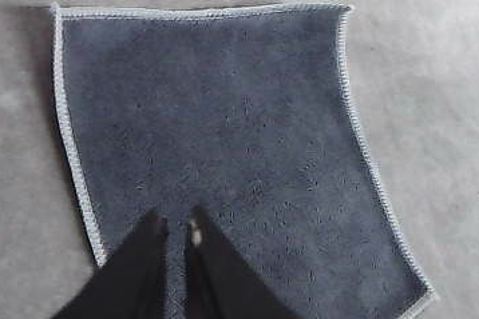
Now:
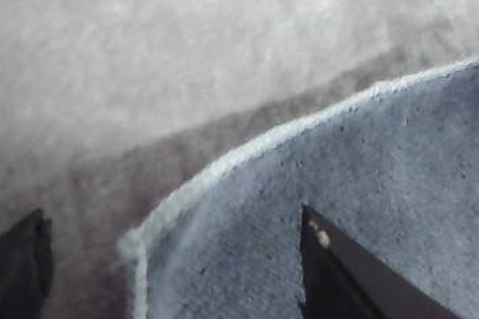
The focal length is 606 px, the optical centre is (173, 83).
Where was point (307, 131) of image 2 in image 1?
[163, 20]
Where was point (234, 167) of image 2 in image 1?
[114, 16]
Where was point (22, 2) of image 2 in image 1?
out of view
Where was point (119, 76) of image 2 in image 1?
out of view
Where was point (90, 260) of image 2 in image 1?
[41, 42]
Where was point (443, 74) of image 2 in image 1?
[255, 11]
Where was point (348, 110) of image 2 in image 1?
[191, 18]
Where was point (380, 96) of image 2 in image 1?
[213, 16]
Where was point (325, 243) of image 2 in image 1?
on the gripper
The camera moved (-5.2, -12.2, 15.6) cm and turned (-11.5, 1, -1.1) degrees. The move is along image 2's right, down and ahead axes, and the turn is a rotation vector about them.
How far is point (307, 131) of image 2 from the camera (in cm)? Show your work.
Match in image 1: (163, 20)
Lens distortion: small
Without the rotation = (163, 20) rotated by (11.5, -1, 1.1) degrees = (154, -108)
Disparity in y = -108 - 131 = -239 px
Pixels from centre = -108 - 83 = -191 px
Depth = (focal length * move down - pixels from centre * move ahead) / disparity = (606 * (-12.2) - (-191) * 15.6) / (-239) = (-7393.2 - (-2979.6)) / (-239) = -4413.6 / (-239) = 18.5 cm
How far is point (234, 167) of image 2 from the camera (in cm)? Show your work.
Match in image 1: (114, 16)
Lens distortion: small
Without the rotation = (114, 16) rotated by (11.5, -1, 1.1) degrees = (103, -113)
Disparity in y = -113 - 167 = -280 px
Pixels from centre = -113 - 83 = -196 px
Depth = (focal length * move down - pixels from centre * move ahead) / disparity = (606 * (-12.2) - (-196) * 15.6) / (-280) = (-7393.2 - (-3057.6)) / (-280) = -4335.6 / (-280) = 15.5 cm
